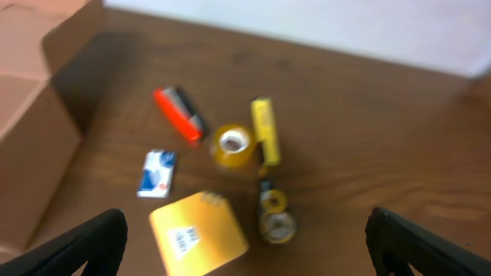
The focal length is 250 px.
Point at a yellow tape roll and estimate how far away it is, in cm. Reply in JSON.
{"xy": [234, 139], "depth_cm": 33.3}
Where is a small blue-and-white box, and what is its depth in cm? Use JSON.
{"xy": [161, 158], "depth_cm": 29.8}
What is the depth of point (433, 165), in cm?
39.4
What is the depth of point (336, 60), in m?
0.511
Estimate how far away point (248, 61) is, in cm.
45.7
